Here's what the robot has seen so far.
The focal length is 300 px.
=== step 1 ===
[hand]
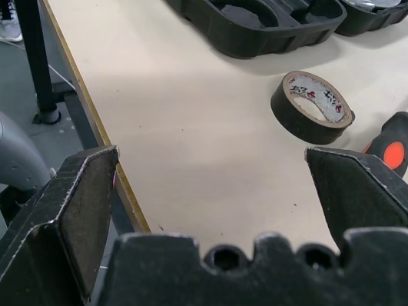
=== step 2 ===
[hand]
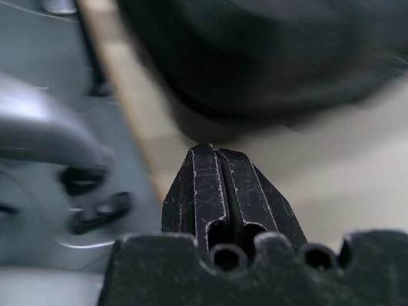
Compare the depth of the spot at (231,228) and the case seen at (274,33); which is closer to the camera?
the spot at (231,228)
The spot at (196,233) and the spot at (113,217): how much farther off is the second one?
It's 74.0 cm deeper.
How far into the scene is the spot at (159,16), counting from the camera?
11.0 cm.
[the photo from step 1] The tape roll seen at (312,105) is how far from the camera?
Its depth is about 22.0 cm.
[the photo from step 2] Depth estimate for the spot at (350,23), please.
That's 11.2 cm.
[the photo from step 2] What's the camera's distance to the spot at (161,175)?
The camera is 14.1 cm from the spot at (161,175).
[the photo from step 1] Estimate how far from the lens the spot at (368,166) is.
The camera is 7.4 cm from the spot at (368,166).
